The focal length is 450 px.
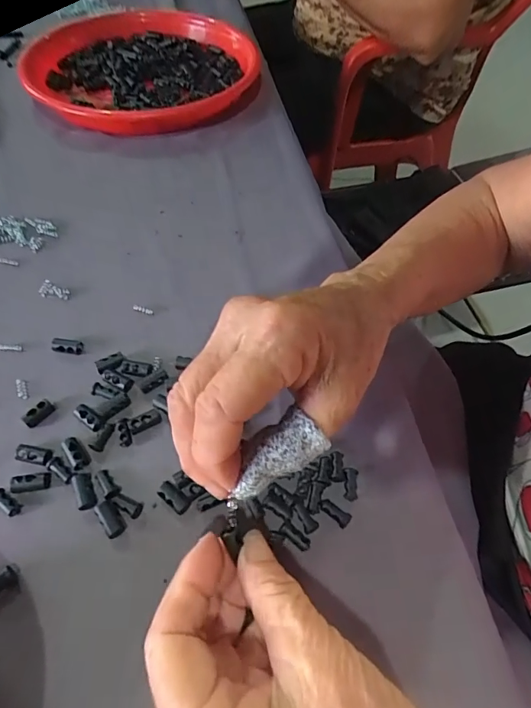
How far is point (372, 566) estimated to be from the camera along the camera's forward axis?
0.743ft

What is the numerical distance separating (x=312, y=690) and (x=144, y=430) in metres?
0.166

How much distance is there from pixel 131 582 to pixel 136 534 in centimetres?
2.2

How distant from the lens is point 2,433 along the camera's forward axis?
0.262m

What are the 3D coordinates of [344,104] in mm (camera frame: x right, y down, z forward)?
(115, -364, 651)

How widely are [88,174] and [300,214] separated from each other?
0.193 meters

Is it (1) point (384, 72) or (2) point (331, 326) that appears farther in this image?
(1) point (384, 72)

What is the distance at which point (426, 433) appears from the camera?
33.3 cm

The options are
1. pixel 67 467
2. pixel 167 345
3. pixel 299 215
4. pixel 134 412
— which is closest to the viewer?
pixel 67 467

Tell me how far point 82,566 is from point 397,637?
6.16 inches

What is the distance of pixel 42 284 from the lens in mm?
330

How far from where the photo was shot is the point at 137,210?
38.6 centimetres

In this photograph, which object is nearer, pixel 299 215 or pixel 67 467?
pixel 67 467

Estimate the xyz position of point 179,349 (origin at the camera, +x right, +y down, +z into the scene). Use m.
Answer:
(-0.058, -0.003, 0.303)

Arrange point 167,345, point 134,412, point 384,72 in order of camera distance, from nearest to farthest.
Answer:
point 134,412, point 167,345, point 384,72

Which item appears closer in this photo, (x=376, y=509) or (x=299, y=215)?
(x=376, y=509)

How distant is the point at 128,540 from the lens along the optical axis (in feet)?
0.773

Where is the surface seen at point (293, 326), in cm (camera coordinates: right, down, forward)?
(1.0, -1.0, 16.8)

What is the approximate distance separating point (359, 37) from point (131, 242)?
21.77 inches

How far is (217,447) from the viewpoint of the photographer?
0.171 meters

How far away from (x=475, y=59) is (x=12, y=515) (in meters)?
0.850

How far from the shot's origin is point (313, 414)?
18.8 centimetres

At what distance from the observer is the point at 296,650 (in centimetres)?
15.1
